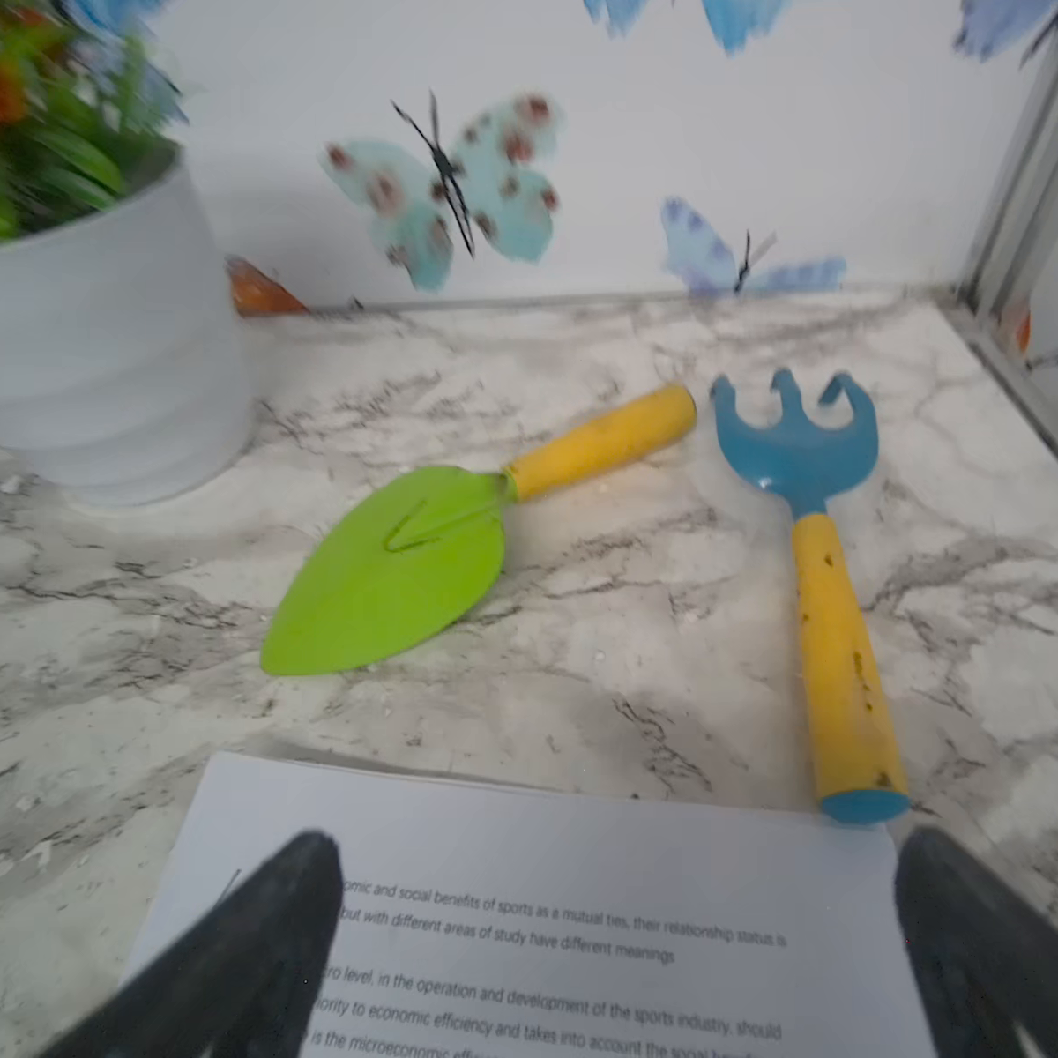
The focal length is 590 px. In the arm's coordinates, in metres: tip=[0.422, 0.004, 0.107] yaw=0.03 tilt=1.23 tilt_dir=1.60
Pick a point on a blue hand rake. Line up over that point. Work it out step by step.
Blue hand rake: at (823, 567)
Where the gripper would land: (609, 974)
Error right in the picture ≈ 0.076 m
Error up in the picture ≈ 0.107 m
Picture right, in the arm's axes = (cos(yaw), sin(yaw)) = (cos(0.03), sin(0.03)) = (1.000, 0.030)
Picture up, in the arm's axes = (-sin(yaw), cos(yaw)) = (-0.030, 1.000)
Move = error right × picture right + error up × picture up = 0.076 × (1.000, 0.030) + 0.107 × (-0.030, 1.000) = (0.073, 0.109) m
Target = tip + move = (0.422, 0.004) + (0.073, 0.109) = (0.495, 0.113) m
Distance to move = √(0.073² + 0.109²) = 0.131 m
Lined up before moving (within 0.02 m)? 0.131 ≥ 0.02, so no
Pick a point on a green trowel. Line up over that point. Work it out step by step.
Green trowel: at (393, 567)
Where the gripper would land: (609, 974)
Error right in the picture ≈ -0.079 m
Error up in the picture ≈ 0.111 m
Picture right, in the arm's axes = (cos(yaw), sin(yaw)) = (cos(0.03), sin(0.03)) = (1.000, 0.030)
Picture up, in the arm's axes = (-sin(yaw), cos(yaw)) = (-0.030, 1.000)
Move = error right × picture right + error up × picture up = -0.079 × (1.000, 0.030) + 0.111 × (-0.030, 1.000) = (-0.082, 0.109) m
Target = tip + move = (0.422, 0.004) + (-0.082, 0.109) = (0.340, 0.113) m
Distance to move = √((-0.082)² + 0.109²) = 0.136 m
Lined up before moving (within 0.02 m)? 0.136 ≥ 0.02, so no
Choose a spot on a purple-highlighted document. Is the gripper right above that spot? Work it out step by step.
Purple-highlighted document: at (530, 915)
Where the gripper would land: (609, 974)
Error right in the picture ≈ -0.023 m
Error up in the picture ≈ 0.013 m
Picture right, in the arm's axes = (cos(yaw), sin(yaw)) = (cos(0.03), sin(0.03)) = (1.000, 0.030)
Picture up, in the arm's axes = (-sin(yaw), cos(yaw)) = (-0.030, 1.000)
Move = error right × picture right + error up × picture up = -0.023 × (1.000, 0.030) + 0.013 × (-0.030, 1.000) = (-0.023, 0.012) m
Target = tip + move = (0.422, 0.004) + (-0.023, 0.012) = (0.399, 0.016) m
Distance to move = √((-0.023)² + 0.012²) = 0.026 m
Lined up (within 0.02 m)? 0.026 ≥ 0.02, so no
